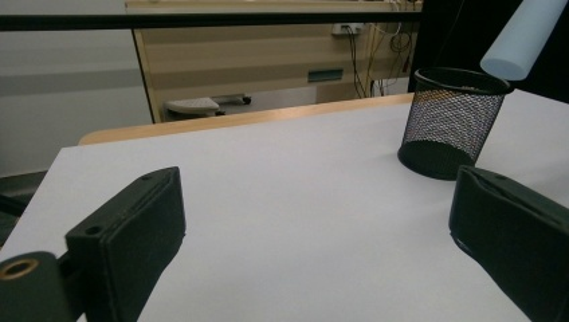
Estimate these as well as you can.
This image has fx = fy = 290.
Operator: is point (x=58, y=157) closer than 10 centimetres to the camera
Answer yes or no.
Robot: no
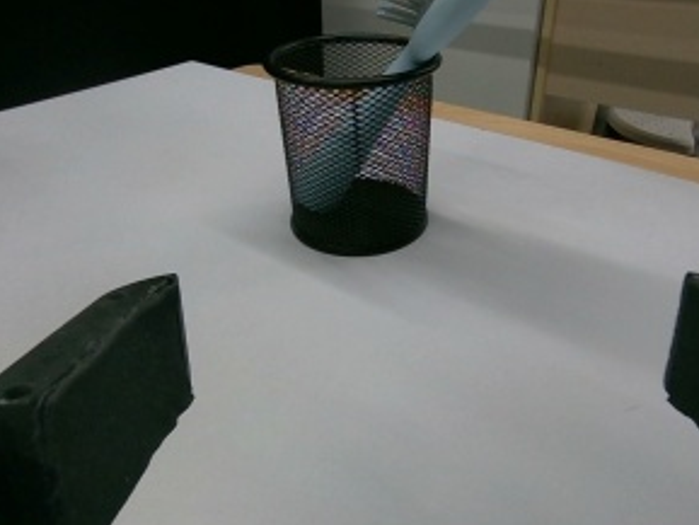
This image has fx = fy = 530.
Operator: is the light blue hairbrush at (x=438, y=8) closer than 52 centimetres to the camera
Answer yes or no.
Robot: yes
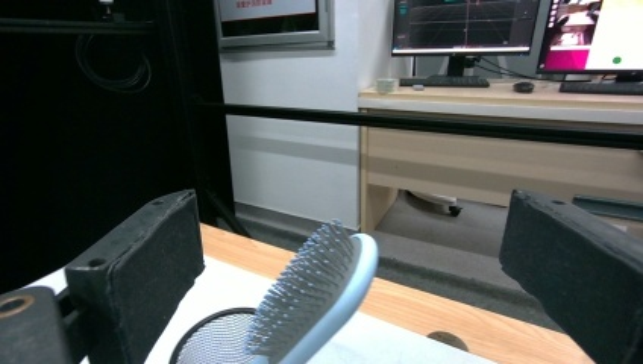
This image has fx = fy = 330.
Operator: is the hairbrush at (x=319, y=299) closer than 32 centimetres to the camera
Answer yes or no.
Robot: yes
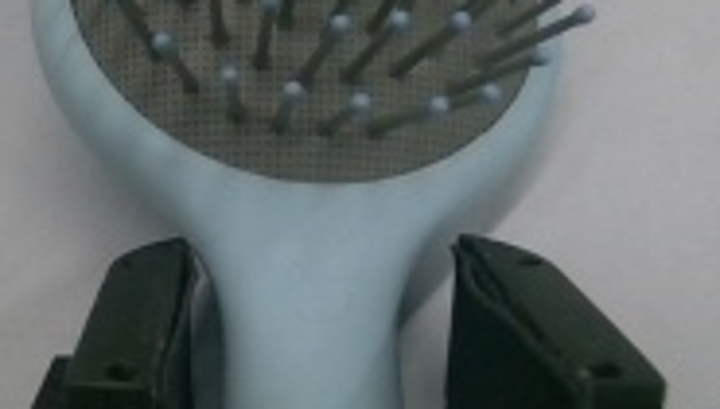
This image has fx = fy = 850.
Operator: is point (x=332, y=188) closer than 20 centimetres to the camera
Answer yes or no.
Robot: yes
